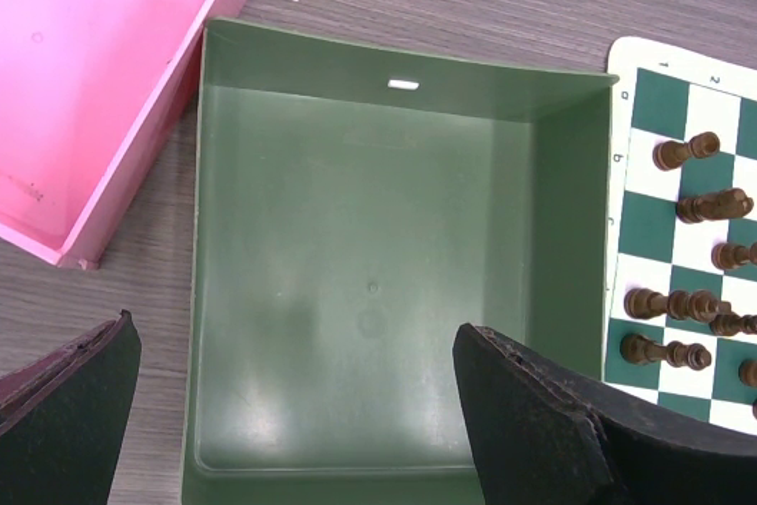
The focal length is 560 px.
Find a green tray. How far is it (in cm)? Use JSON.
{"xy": [354, 279], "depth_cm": 28.3}
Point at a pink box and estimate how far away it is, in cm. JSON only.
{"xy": [12, 49], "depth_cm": 25.6}
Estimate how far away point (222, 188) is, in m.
0.27
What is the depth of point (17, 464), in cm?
8.6
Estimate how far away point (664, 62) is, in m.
0.33
